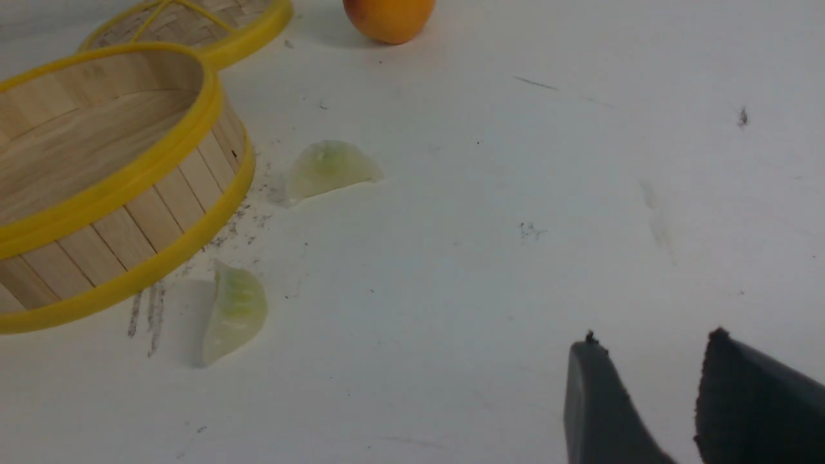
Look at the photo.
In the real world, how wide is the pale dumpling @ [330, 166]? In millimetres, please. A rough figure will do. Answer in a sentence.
It measures about 32 mm.

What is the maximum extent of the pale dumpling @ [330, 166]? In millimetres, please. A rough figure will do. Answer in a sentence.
It's about 51 mm long.

